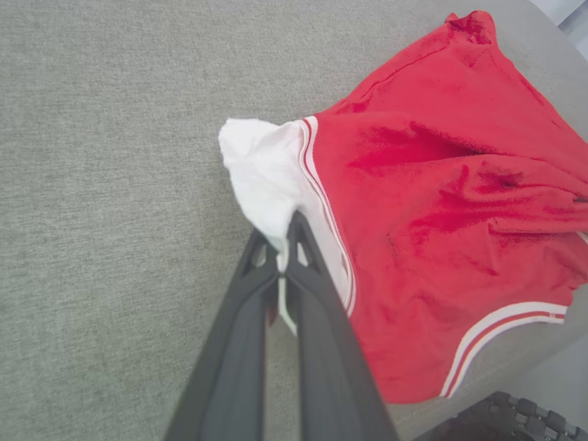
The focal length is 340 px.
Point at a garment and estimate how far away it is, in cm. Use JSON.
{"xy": [455, 193], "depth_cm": 25.5}
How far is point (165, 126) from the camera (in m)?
0.208
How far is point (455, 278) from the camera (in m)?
0.237
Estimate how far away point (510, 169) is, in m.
0.268
